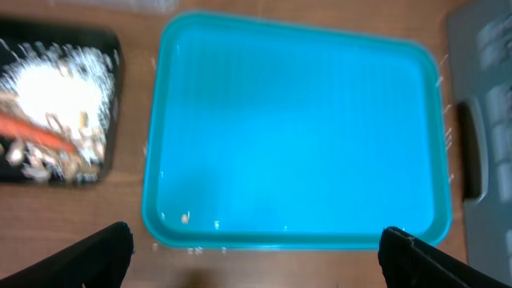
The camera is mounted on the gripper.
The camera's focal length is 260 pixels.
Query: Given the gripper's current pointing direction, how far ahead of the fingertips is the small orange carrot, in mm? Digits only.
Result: 197
